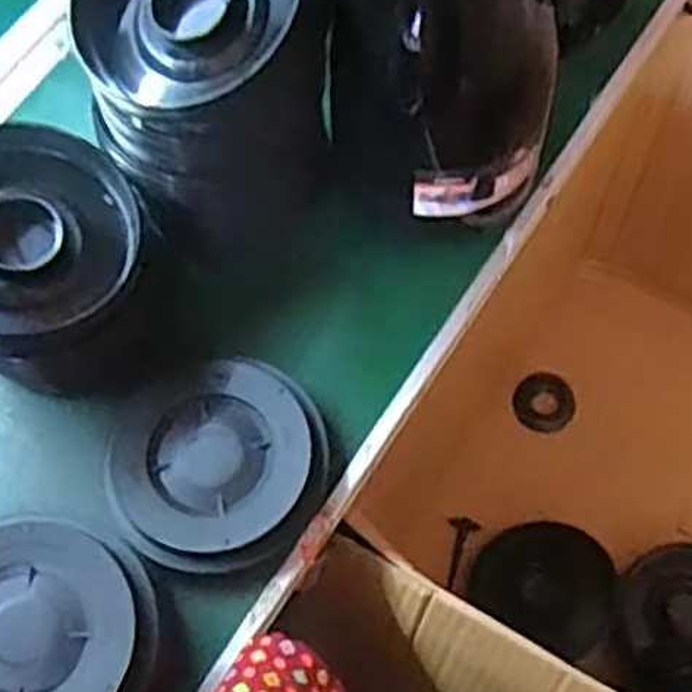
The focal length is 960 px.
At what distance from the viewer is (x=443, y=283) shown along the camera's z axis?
601 millimetres

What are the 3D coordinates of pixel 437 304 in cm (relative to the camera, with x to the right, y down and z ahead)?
(5.7, -2.5, 60.3)

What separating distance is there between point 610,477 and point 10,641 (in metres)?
0.65

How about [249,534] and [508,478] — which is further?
[508,478]

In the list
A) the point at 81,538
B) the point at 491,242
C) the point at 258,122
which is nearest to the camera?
the point at 81,538

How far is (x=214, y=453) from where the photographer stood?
0.53 m

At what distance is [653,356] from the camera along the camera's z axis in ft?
3.20

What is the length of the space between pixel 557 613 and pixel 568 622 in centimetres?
1.1

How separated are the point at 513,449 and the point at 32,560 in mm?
580

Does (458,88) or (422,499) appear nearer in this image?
(458,88)

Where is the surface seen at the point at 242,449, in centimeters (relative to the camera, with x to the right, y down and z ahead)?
(-5.6, 5.7, 52.4)

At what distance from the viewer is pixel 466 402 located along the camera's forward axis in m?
0.91

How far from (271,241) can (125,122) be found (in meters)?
0.10

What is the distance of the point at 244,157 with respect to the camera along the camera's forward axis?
21.45 inches

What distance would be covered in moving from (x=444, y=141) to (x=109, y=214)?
186 millimetres

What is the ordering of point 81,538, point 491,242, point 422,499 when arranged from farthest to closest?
1. point 422,499
2. point 491,242
3. point 81,538

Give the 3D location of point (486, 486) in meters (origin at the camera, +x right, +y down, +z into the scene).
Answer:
(0.138, 0.139, 0.938)

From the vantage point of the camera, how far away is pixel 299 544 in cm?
52.1

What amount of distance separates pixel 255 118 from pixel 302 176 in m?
0.04

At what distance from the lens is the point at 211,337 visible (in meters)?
0.56

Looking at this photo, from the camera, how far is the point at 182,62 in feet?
1.67

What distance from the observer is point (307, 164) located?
56.4cm

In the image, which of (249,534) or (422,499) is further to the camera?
(422,499)
